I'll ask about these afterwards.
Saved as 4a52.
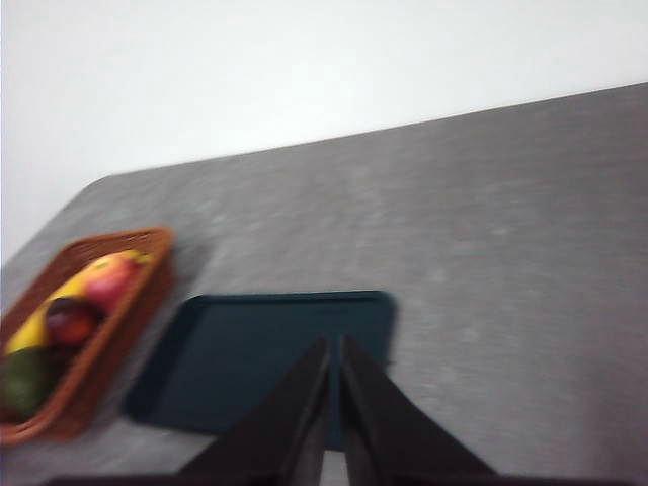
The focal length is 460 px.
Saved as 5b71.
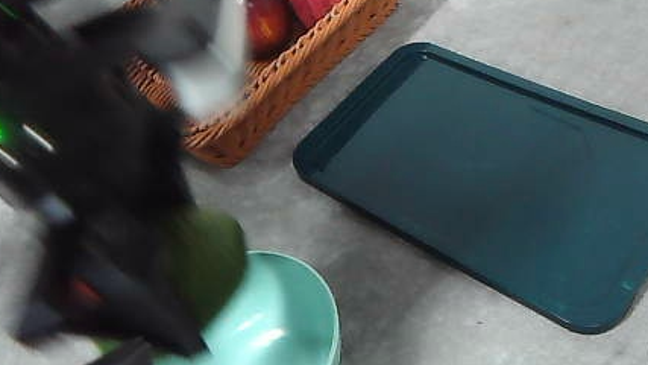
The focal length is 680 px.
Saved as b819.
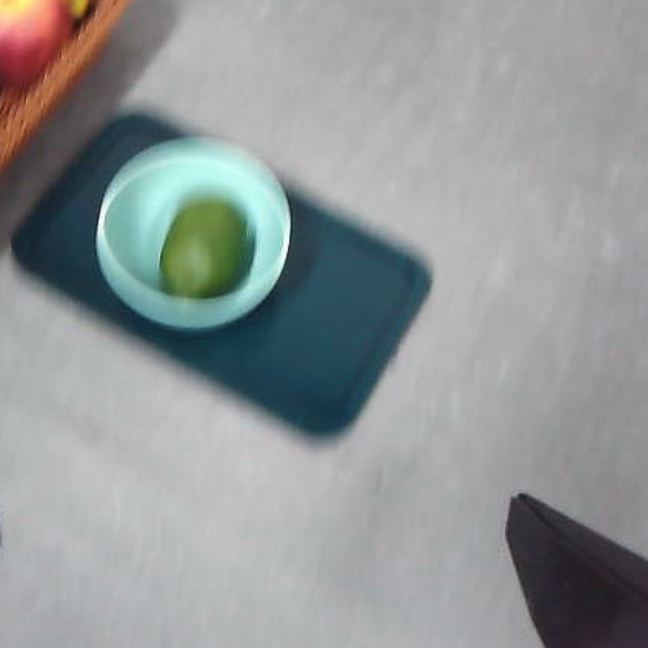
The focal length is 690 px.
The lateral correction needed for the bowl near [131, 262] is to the left.
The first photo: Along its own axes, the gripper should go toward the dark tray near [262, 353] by 7 cm to the left and 20 cm down.
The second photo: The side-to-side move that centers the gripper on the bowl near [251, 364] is 9 cm to the left.
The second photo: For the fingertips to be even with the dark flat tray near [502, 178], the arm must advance 34 cm.
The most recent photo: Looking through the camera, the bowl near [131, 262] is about 45 cm away.
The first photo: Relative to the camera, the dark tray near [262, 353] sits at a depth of 46 cm.
